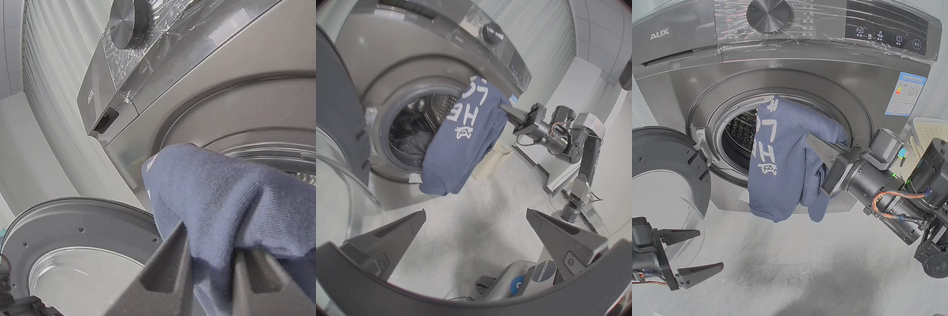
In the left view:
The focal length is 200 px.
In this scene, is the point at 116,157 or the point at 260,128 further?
the point at 116,157

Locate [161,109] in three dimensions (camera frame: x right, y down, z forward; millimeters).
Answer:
(3, -52, 215)

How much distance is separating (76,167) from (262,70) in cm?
312.8

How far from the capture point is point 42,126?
3799mm

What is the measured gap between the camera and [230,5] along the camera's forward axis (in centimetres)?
10.0

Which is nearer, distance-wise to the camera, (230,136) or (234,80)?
(234,80)

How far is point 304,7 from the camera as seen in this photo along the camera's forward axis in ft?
0.229

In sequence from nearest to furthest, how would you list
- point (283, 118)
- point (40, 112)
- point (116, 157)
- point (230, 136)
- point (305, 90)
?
point (305, 90), point (283, 118), point (230, 136), point (116, 157), point (40, 112)

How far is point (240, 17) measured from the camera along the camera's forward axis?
101 millimetres

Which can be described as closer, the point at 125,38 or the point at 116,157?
the point at 125,38

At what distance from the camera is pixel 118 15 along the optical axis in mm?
166

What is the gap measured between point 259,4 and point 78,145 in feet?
8.215

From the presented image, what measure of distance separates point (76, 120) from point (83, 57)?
0.850 meters

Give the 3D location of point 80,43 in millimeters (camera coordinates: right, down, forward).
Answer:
(-586, -768, 1243)

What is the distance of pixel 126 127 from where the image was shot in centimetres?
29.7

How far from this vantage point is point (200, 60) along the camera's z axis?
0.143 meters

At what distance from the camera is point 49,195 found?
3.663 meters

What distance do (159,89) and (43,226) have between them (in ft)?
1.063

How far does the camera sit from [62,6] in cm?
121.8

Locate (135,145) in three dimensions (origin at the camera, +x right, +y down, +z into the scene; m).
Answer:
(-0.036, -0.018, 0.311)

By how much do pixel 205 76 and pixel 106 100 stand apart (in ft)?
0.564

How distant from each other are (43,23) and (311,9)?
239.9 centimetres

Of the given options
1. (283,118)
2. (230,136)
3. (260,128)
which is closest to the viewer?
(283,118)
